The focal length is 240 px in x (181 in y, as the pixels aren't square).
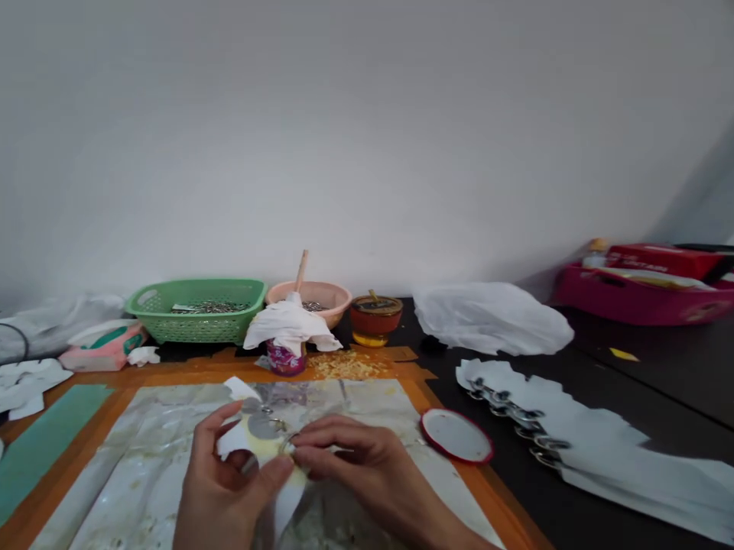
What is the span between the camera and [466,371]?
481 mm

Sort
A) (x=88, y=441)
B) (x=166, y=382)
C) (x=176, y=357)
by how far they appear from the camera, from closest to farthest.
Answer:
(x=88, y=441)
(x=166, y=382)
(x=176, y=357)

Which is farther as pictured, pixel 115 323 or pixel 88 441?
pixel 115 323

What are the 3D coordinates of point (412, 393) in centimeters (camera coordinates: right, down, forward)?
(6.1, 23.6, 41.3)

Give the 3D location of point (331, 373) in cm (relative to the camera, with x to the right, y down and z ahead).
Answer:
(-5.9, 22.0, 41.2)

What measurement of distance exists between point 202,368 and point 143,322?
0.167 metres

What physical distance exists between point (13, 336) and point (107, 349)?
0.193 m

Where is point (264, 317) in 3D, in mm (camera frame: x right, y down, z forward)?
(-149, 88, 341)

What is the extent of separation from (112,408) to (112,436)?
0.050 m

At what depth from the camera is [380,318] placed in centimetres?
46.7

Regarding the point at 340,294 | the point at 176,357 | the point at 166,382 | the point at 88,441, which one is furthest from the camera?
the point at 340,294

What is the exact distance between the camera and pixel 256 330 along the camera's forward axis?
1.089 feet

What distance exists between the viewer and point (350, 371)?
425 millimetres

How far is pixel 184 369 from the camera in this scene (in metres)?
0.344

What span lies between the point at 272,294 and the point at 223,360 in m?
0.199

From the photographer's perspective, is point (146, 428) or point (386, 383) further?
point (386, 383)

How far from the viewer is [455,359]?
0.507m

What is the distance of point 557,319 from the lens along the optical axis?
570 millimetres

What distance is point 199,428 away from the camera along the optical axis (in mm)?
188

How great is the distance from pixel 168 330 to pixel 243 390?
0.227 metres

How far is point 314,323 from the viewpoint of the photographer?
13.74 inches

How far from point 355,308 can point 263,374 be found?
219mm

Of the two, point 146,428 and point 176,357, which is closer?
point 146,428
